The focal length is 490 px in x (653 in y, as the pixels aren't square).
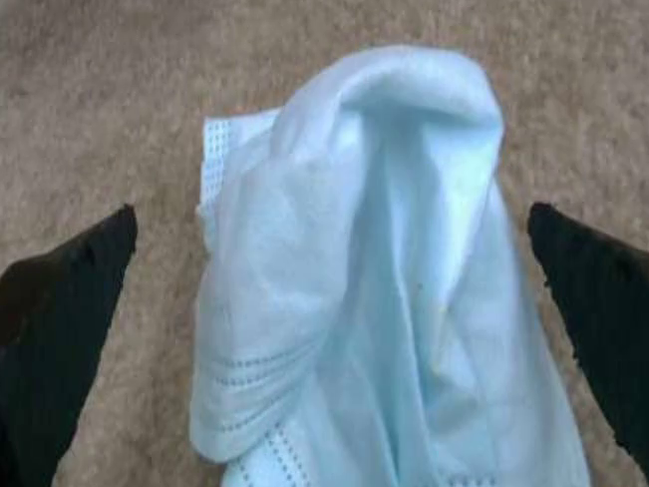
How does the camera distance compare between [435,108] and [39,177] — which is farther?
[39,177]

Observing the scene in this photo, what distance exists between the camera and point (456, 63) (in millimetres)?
114

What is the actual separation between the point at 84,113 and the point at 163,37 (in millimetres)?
44

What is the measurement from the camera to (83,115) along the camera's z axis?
200 mm

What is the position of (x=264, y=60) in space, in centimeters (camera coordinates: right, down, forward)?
(-2.5, -5.7, 19.8)

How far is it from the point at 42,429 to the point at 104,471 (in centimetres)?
5.5

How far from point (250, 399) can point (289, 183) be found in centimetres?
3.3

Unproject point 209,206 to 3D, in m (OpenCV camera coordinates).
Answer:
(-0.032, -0.008, 0.133)

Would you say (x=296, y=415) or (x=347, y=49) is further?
(x=347, y=49)

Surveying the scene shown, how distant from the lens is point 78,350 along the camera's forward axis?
0.093m

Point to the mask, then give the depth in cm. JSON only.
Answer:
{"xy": [375, 294], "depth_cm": 11.4}

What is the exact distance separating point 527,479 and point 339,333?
0.144 ft

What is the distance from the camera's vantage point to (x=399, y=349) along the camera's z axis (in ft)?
0.356

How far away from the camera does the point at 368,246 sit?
0.374ft

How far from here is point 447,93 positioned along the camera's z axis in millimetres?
110

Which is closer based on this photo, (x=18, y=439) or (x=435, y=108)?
(x=18, y=439)

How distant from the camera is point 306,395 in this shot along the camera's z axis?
108mm

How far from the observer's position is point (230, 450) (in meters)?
0.098
